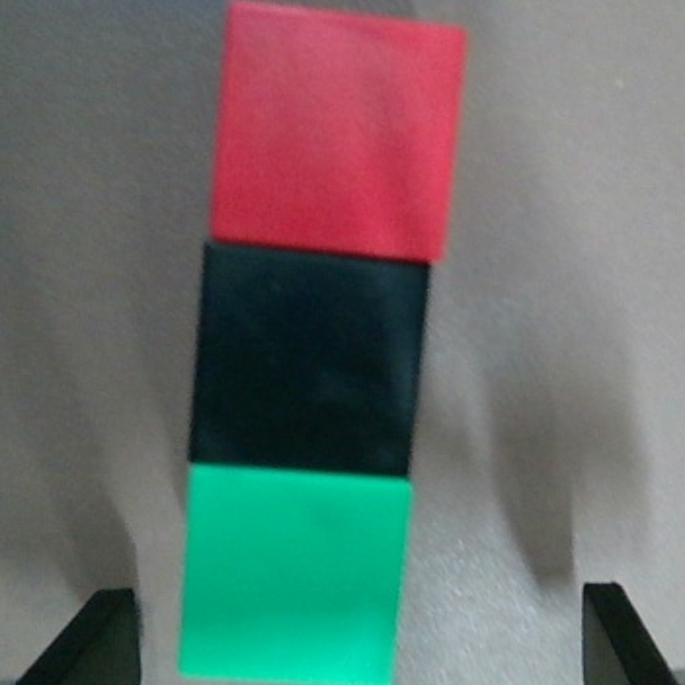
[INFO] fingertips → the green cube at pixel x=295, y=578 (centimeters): 4.8
